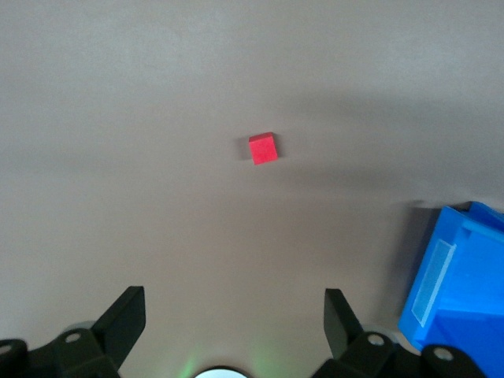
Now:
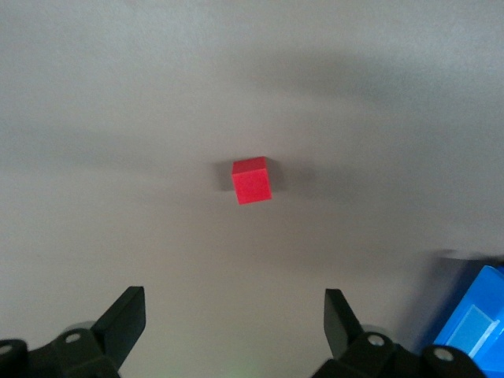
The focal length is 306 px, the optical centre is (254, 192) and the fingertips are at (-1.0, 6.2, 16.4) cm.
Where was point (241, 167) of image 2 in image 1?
[254, 138]
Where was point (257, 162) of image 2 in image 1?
[266, 134]
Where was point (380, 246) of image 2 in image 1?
[365, 200]
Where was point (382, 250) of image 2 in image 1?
[367, 203]
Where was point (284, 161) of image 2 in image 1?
[287, 135]
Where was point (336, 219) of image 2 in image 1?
[329, 178]
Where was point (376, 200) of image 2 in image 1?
[358, 163]
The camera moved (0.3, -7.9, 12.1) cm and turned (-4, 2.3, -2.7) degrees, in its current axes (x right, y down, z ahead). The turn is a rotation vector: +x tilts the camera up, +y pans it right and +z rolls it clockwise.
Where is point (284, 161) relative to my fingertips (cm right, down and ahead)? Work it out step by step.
In image 1: (287, 135)
Lens distortion: small
Without the rotation = (287, 135) rotated by (4, -2.3, 2.7) degrees = (278, 114)
Parallax in y = 114 - 161 = -47 px
Pixels from centre = 114 - 192 = -78 px
Depth = (focal length · move down - pixels from centre · move ahead) / parallax = (306 · (-7.9) - (-78) · 12.1) / (-47) = (-2417.4 - (-943.8)) / (-47) = -1473.6 / (-47) = 31.4 cm
Right of the camera = (x - centre x) · depth / focal length = (284 - 254) · 31.4 / 306 = 3.1 cm
Down from the camera = (y - centre y) · depth / focal length = (161 - 192) · 31.4 / 306 = -3.2 cm
From the fingertips = (right, down, depth) - fingertips = (3.1, -3.2, 31.4) - (-1.0, 6.2, 16.4) = (4.1, -9.4, 15.0) cm
If I closed now, would that point be between the fingertips? no
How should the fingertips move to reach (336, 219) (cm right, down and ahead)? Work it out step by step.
In image 1: (329, 178)
Lens distortion: small
Without the rotation = (329, 178) rotated by (4, -2.3, 2.7) degrees = (318, 160)
Parallax in y = 160 - 219 = -59 px
Pixels from centre = 160 - 192 = -32 px
Depth = (focal length · move down - pixels from centre · move ahead) / parallax = (306 · (-7.9) - (-32) · 12.1) / (-59) = (-2417.4 - (-387.2)) / (-59) = -2030.2 / (-59) = 34.4 cm
Right of the camera = (x - centre x) · depth / focal length = (336 - 254) · 34.4 / 306 = 9.2 cm
Down from the camera = (y - centre y) · depth / focal length = (219 - 192) · 34.4 / 306 = 3.0 cm
From the fingertips = (right, down, depth) - fingertips = (9.2, 3.0, 34.4) - (-1.0, 6.2, 16.4) = (10.2, -3.2, 18.0) cm
If I closed now, would that point be between the fingertips? no
